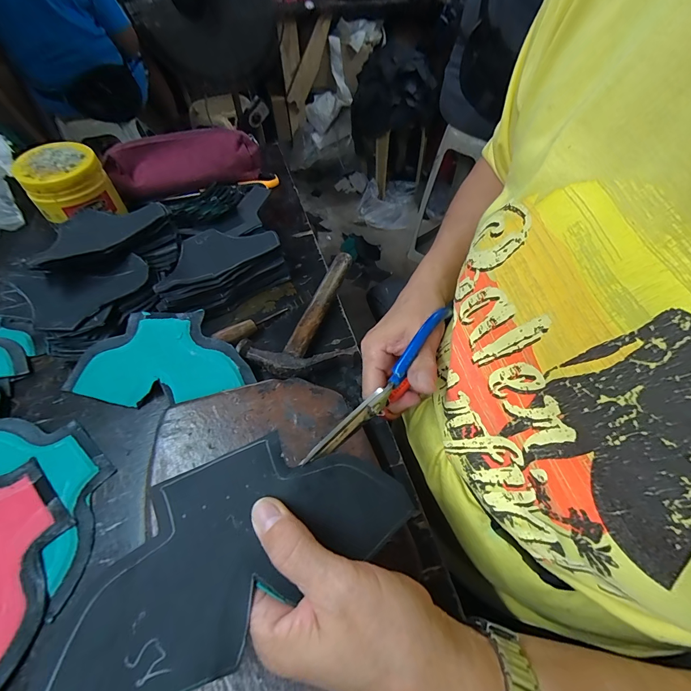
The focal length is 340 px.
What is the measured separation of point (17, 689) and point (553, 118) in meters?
0.458

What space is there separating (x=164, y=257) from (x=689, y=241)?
0.451 metres

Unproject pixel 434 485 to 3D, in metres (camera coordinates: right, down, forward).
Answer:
(0.078, 0.122, 0.296)

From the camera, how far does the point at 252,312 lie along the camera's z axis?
0.397 metres

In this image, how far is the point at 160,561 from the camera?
0.167m

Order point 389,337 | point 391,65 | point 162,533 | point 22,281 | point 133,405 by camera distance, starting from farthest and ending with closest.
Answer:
point 391,65, point 22,281, point 133,405, point 389,337, point 162,533

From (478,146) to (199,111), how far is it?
1273mm

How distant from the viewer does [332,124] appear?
169.0 cm

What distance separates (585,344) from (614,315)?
17 millimetres

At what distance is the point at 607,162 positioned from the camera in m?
0.157

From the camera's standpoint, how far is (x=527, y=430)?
0.625 feet

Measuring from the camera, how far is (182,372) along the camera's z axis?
0.325 m

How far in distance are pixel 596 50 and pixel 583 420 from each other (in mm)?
179

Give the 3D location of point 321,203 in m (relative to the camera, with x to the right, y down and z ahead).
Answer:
(-0.130, -0.787, 1.863)

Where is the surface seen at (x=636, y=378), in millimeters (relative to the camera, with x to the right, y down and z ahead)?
(126, 14, 146)

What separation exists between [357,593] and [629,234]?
0.643 ft

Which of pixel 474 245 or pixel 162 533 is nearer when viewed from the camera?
pixel 162 533

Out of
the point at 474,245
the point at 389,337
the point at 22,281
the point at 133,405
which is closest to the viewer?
the point at 474,245

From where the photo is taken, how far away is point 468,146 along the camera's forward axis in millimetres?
1091

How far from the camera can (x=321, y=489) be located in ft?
0.631

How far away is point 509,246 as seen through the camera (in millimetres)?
206

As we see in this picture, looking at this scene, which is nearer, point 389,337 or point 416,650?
point 416,650
